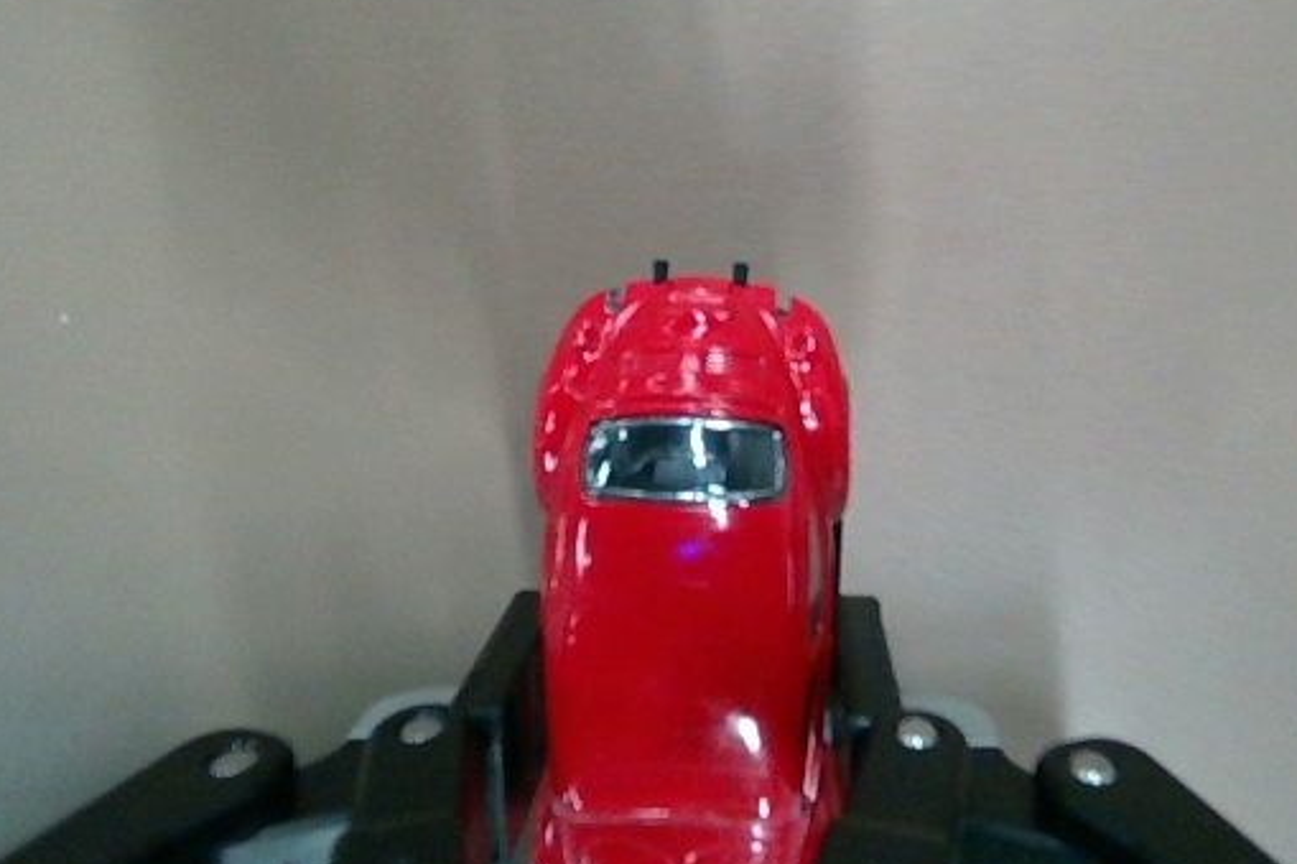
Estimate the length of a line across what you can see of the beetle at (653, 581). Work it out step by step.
Physical size ≈ 4.1 cm
Edge pixels: (544, 581), (837, 581)
Size in the image = 837 - 544 = 293 px
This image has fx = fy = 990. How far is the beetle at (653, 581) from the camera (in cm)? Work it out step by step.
Distance = focal length × physical size / size in the image = 990 × 4.1 / 293 = 13.9 cm
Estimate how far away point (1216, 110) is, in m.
0.212
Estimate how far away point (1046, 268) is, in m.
0.216
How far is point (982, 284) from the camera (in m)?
0.217
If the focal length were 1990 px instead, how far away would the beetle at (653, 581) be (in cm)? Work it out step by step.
Distance = focal length × physical size / size in the image = 1990 × 4.1 / 293 = 27.8 cm
